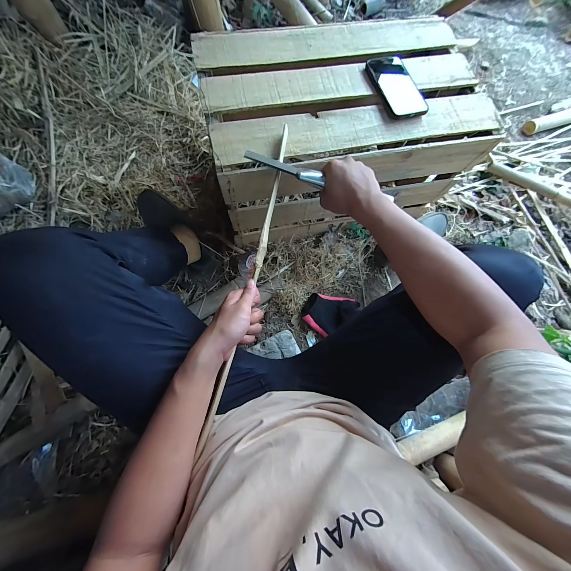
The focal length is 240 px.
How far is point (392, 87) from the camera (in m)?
0.490
